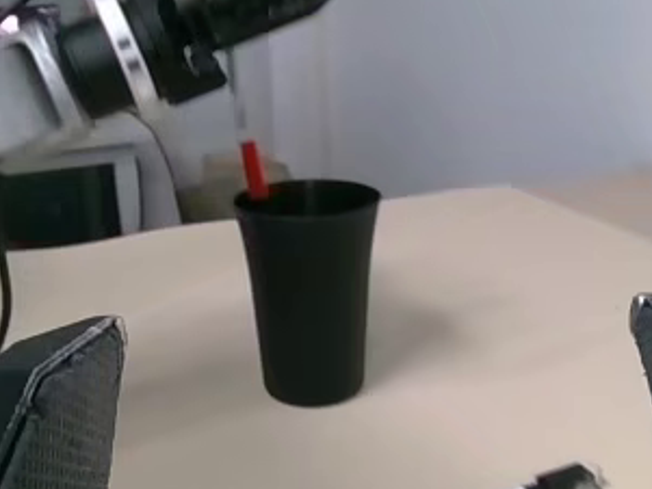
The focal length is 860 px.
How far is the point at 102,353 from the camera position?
88mm

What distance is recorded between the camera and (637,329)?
0.349ft

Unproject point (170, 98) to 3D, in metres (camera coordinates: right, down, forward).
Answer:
(-0.075, -0.071, 0.415)

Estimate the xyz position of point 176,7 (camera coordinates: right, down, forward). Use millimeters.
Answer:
(-69, -110, 400)

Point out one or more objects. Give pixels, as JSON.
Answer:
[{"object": "red marker", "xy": [245, 133]}]

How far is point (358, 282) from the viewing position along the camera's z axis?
0.472 metres

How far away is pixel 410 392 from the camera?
49.8 centimetres

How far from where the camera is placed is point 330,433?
1.499 ft

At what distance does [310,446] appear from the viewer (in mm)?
443

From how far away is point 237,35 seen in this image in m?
0.412

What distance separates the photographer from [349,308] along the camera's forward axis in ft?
1.550
